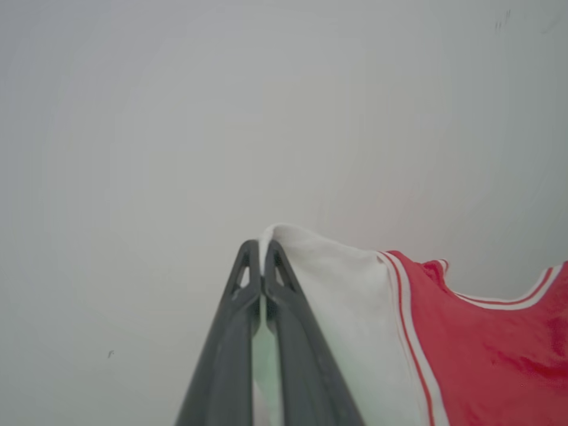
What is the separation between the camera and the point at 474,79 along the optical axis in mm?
310

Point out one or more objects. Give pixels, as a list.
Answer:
- garment [505,343]

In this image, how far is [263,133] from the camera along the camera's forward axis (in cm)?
29.1

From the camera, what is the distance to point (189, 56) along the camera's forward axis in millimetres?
312

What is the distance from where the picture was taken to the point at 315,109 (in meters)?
0.298

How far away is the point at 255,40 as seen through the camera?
32.2 cm
